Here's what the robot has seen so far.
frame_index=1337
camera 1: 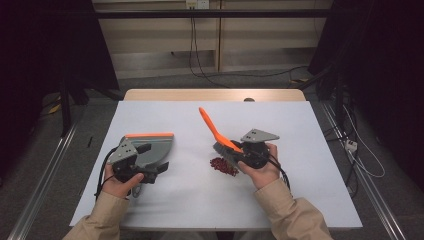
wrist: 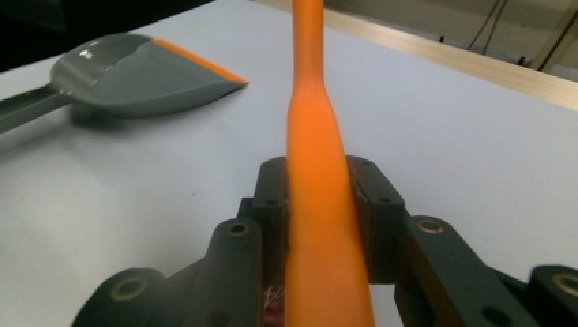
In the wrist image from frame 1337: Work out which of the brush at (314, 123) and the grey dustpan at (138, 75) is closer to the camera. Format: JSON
{"answer": "brush"}

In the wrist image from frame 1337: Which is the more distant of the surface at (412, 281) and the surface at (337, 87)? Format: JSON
{"answer": "surface at (337, 87)"}

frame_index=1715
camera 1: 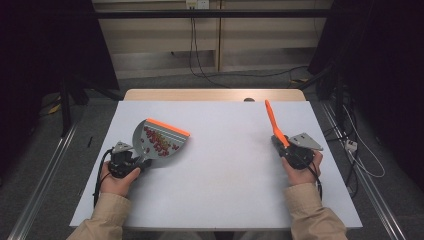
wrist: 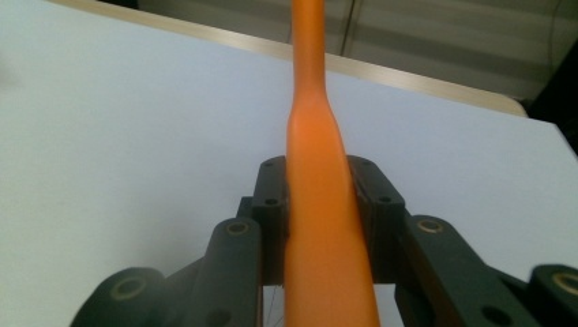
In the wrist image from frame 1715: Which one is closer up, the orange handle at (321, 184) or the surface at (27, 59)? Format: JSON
{"answer": "orange handle at (321, 184)"}

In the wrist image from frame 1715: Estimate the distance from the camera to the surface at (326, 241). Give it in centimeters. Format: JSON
{"answer_cm": 7.9}

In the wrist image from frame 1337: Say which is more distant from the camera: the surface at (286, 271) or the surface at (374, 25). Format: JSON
{"answer": "surface at (374, 25)"}

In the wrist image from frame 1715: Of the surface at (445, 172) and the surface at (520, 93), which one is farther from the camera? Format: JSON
{"answer": "surface at (520, 93)"}

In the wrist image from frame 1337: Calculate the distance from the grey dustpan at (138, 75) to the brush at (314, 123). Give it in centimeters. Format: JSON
{"answer_cm": 31.6}

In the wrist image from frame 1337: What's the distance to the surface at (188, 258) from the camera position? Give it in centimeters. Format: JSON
{"answer_cm": 18.6}

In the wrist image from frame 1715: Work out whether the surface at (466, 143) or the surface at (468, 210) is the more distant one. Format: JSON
{"answer": "surface at (466, 143)"}

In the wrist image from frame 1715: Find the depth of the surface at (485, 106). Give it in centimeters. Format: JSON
{"answer_cm": 34.4}

